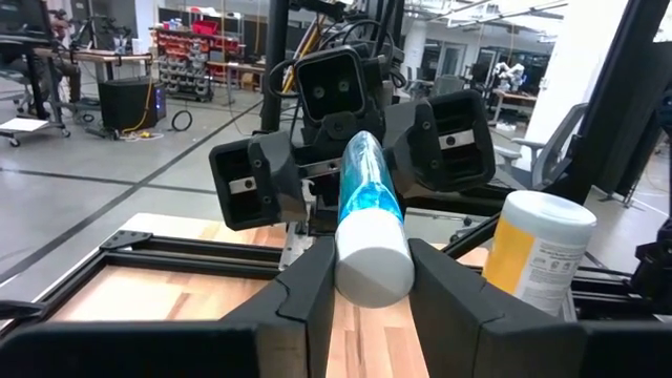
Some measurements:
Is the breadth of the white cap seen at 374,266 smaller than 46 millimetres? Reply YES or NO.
YES.
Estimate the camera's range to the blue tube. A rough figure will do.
115 millimetres.
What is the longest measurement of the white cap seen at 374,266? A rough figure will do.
28 millimetres.
